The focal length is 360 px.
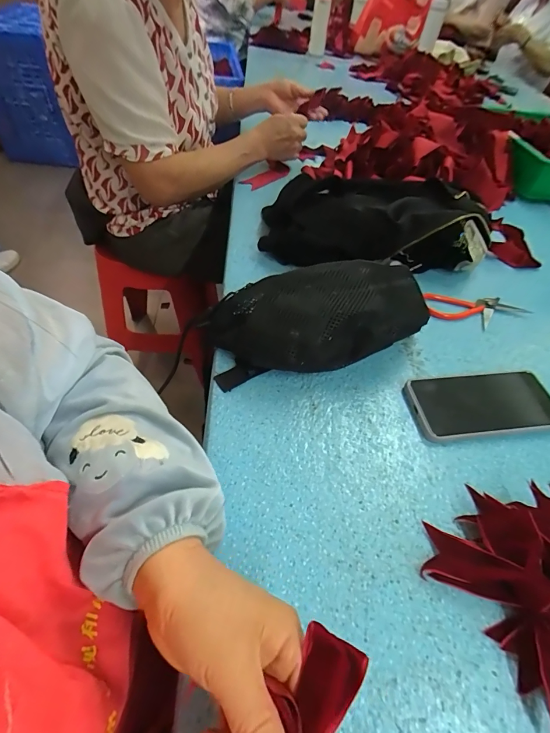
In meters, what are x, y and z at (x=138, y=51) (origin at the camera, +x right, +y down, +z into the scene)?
(-0.189, -0.437, 0.497)

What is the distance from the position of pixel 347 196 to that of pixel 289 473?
16.65 inches

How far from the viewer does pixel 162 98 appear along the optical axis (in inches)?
22.08

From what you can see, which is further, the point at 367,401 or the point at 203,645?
the point at 367,401

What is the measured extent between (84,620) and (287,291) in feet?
1.081

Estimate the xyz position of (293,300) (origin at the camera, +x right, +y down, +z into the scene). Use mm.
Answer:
(20, -71, 385)

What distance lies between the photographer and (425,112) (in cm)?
73.3

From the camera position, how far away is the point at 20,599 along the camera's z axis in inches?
7.41

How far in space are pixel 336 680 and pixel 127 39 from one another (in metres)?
0.706

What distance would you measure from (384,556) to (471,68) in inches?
67.83

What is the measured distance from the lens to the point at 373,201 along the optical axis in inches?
20.69

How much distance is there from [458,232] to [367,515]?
41.6cm

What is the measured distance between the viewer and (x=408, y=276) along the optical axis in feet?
1.519

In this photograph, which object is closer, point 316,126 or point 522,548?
point 522,548

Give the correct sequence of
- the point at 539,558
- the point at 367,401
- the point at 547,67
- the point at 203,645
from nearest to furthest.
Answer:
1. the point at 203,645
2. the point at 539,558
3. the point at 367,401
4. the point at 547,67

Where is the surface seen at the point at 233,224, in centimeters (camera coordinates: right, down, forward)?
(-7.1, -24.2, 61.0)

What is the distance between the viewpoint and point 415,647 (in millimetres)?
261

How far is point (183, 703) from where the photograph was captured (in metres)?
0.235

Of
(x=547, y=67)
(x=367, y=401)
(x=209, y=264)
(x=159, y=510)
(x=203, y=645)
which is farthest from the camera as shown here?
(x=547, y=67)

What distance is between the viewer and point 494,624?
273 mm

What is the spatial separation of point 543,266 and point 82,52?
768mm

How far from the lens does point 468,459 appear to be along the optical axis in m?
0.362
